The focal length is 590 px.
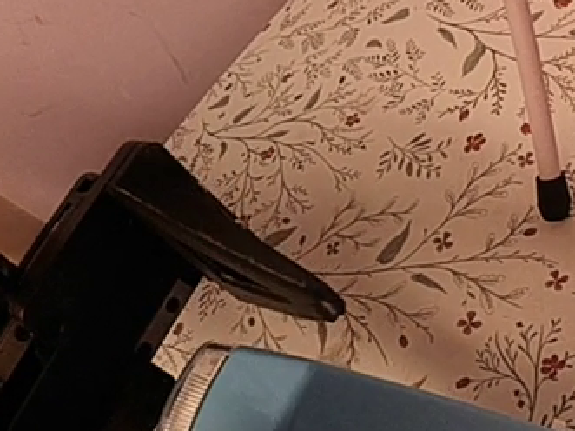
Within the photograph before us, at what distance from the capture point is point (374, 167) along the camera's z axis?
44.2 centimetres

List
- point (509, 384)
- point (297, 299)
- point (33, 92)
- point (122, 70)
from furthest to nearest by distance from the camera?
point (122, 70)
point (33, 92)
point (509, 384)
point (297, 299)

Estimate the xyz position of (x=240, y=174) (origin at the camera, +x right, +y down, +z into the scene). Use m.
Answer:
(-0.044, -0.038, 0.550)

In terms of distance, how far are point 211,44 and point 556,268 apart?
0.581 m

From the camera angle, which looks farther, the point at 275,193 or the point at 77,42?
the point at 77,42

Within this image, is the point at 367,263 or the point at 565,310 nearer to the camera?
the point at 565,310

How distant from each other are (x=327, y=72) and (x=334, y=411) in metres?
0.481

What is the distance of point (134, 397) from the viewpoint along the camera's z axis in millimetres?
191

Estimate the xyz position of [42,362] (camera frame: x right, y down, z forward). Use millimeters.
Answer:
(-76, 46, 170)

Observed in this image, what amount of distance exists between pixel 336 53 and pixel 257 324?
0.952 feet

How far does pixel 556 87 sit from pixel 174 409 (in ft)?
1.147

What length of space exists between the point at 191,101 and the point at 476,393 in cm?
58.4

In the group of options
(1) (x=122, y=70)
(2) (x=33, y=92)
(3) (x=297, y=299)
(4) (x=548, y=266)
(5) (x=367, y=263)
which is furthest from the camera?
(1) (x=122, y=70)

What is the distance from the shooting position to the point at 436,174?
0.399 metres

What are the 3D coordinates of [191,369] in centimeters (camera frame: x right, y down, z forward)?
(-2.2, 3.5, 13.0)

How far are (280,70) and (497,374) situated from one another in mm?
422

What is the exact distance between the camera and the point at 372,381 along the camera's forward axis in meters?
0.117

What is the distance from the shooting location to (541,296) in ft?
0.982

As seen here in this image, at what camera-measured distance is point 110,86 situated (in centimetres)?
70.2

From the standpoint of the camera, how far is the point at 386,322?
355mm

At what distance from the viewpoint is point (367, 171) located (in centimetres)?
44.4

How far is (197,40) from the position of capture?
747mm

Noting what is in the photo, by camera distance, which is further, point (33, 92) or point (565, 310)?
point (33, 92)
